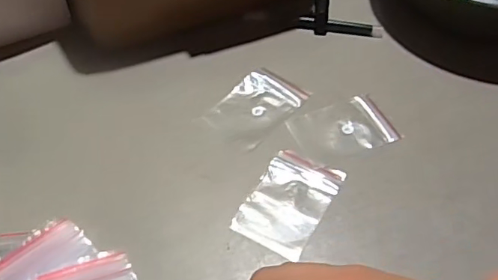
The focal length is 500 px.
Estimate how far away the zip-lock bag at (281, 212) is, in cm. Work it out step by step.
Endpoints: (311, 161), (262, 247)
Physical span ≈ 7.8 cm
Apparent span = √((311 - 262)² + (247 - 161)²) = 99 px
Depth = focal length × physical span / apparent span = 500 × 7.8 / 99 = 39.4 cm
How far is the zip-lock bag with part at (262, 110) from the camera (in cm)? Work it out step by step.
Endpoints: (223, 137), (285, 80)
Physical span ≈ 7.6 cm
Apparent span = √((285 - 223)² + (137 - 80)²) = 84 px
Depth = focal length × physical span / apparent span = 500 × 7.6 / 84 = 45.2 cm
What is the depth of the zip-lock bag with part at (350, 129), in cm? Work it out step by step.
Endpoints: (289, 132), (391, 123)
Physical span ≈ 9.0 cm
Apparent span = √((391 - 289)² + (132 - 123)²) = 102 px
Depth = focal length × physical span / apparent span = 500 × 9.0 / 102 = 44.1 cm
